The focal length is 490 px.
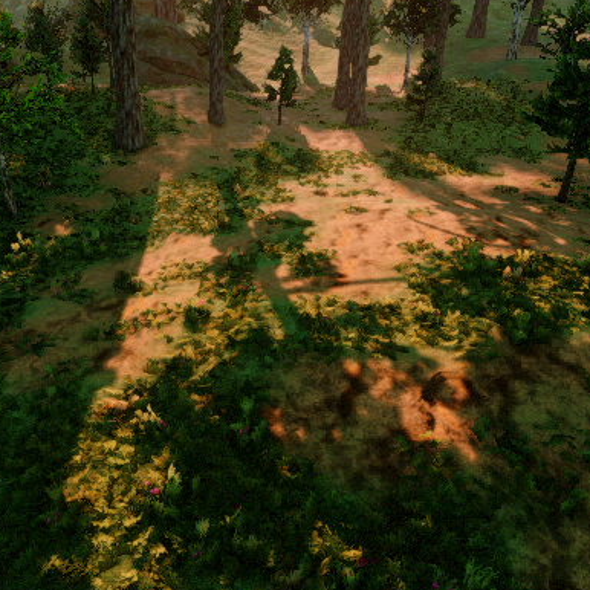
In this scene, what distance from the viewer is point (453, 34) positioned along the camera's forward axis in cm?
4424

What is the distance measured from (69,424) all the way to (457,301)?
7224mm

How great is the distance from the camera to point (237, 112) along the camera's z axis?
2571 cm

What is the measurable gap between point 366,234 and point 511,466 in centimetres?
786

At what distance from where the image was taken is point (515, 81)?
109 ft

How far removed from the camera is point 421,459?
21.3ft

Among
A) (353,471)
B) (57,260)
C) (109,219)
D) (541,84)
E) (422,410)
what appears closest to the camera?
(353,471)

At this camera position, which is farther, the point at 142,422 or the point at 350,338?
the point at 350,338

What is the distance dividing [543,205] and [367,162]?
23.3 feet

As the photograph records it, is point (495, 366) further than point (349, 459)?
Yes

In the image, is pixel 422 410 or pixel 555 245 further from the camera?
pixel 555 245

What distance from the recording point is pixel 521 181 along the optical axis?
67.9ft

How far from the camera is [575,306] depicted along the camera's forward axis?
32.2 feet

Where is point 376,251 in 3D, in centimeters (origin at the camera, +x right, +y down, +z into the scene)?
(190, -107, 1231)

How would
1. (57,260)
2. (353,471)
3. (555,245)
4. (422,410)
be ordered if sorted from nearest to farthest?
(353,471) < (422,410) < (57,260) < (555,245)

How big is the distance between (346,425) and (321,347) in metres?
1.75

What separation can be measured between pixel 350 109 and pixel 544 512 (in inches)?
944

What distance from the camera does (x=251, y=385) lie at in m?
7.50

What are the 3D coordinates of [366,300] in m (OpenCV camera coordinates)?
(1.34, 0.10, 10.06)

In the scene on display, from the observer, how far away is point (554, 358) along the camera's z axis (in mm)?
8433

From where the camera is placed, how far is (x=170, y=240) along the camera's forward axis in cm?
1319

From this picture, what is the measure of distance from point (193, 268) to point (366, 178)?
10.8 metres

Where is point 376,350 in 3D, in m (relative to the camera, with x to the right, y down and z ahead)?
(1.29, 0.92, 8.47)
